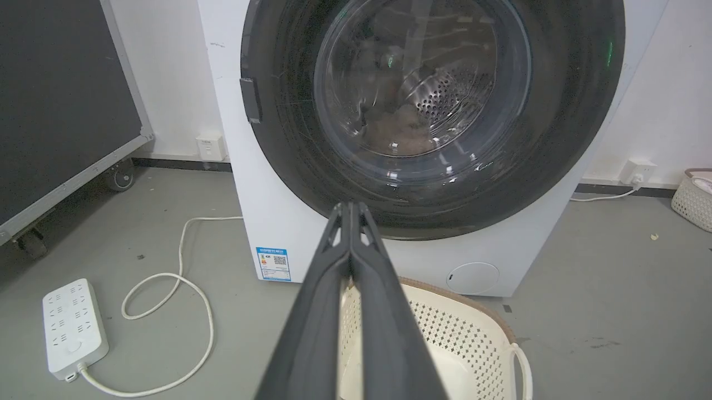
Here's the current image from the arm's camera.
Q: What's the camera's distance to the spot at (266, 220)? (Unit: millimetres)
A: 555
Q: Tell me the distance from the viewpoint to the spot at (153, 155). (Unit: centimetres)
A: 113.9
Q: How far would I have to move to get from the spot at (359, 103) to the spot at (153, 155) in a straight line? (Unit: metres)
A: 1.101
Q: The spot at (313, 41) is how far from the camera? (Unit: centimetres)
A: 37.3
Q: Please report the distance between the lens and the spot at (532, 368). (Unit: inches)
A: 21.2
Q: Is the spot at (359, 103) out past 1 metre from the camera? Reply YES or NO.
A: NO
